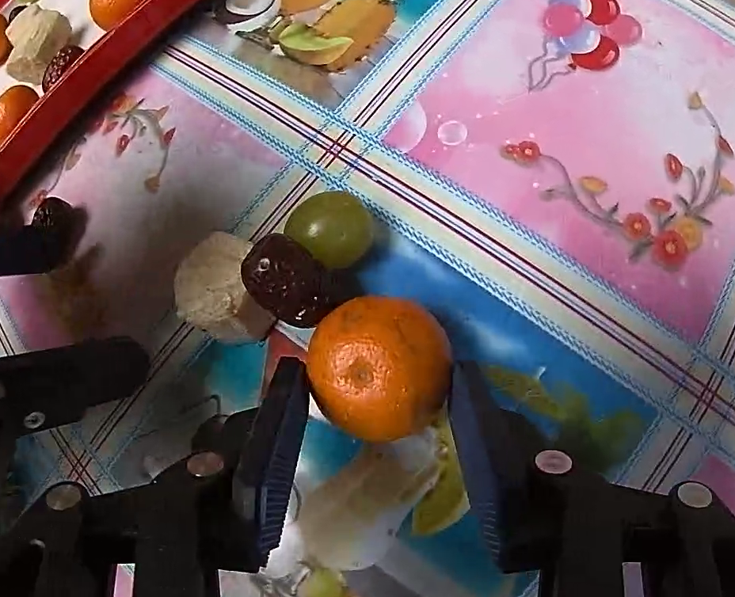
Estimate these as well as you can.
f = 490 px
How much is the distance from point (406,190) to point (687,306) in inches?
3.8
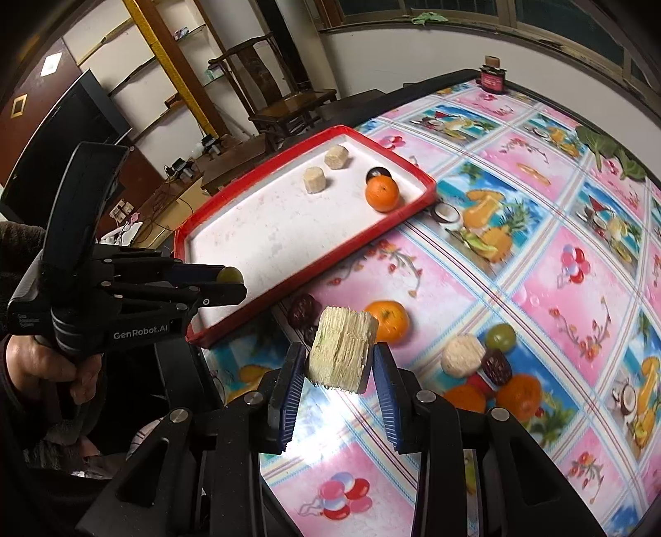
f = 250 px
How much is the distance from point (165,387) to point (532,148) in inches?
23.5
